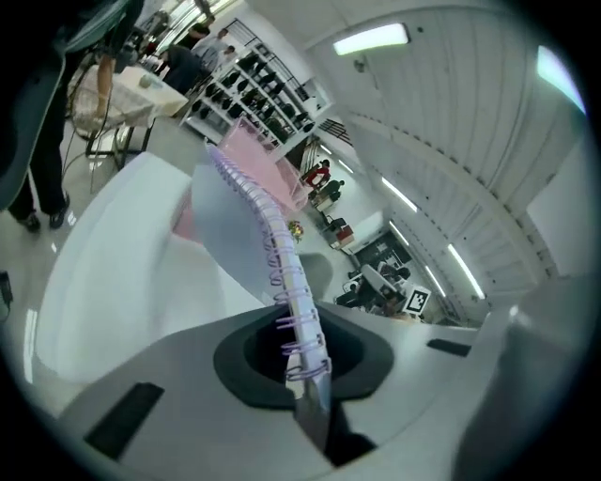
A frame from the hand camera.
Input: the depth at the spot at column 395, row 305? (in cm)
Output: around 25 centimetres
Input: Check whether the spot at column 421, row 254 lies at a greater depth than the spot at column 413, row 187.
Output: yes
Input: Which is closer to where the photo was taken from, the spot at column 339, row 293 or the spot at column 407, row 130?
Output: the spot at column 407, row 130
